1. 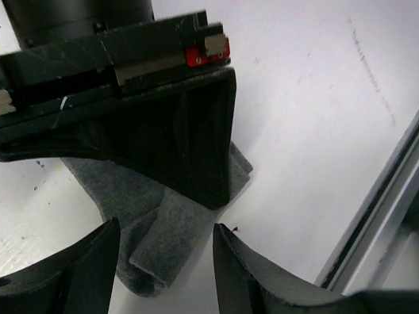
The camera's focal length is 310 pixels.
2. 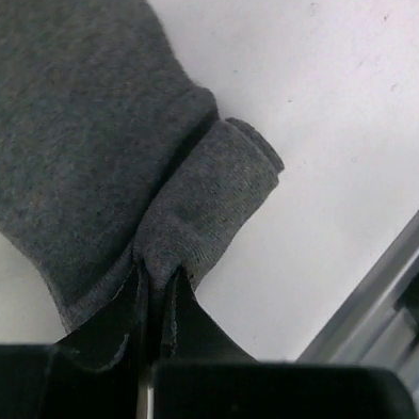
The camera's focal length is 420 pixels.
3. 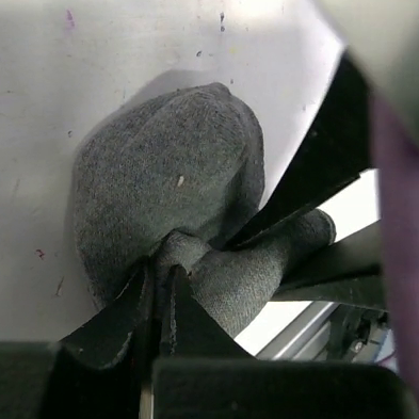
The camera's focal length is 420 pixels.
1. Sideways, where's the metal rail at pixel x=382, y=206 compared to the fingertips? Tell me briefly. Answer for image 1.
Approximately 5.6 inches to the right.
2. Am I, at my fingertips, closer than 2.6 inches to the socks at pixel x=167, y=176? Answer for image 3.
yes
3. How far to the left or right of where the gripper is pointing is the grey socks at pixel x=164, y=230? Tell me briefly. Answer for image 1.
Probably 0.1 inches to the left.
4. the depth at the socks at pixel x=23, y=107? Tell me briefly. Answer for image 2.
5.2 inches or so.
